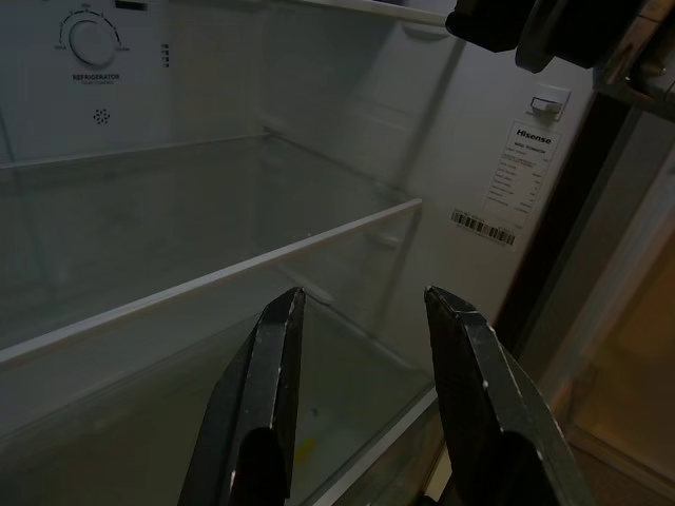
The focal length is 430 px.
Q: is pixel [181, 47] behind pixel [287, 323] depth-wise
(a) No
(b) Yes
A: (b)
Q: is pixel [618, 349] behind pixel [618, 127] depth-wise
(a) Yes
(b) No
A: (a)
Q: How far away from the viewer does pixel [633, 361] sit?
(a) 183.2 cm
(b) 396.2 cm
(c) 39.1 cm
(d) 84.7 cm
A: (c)
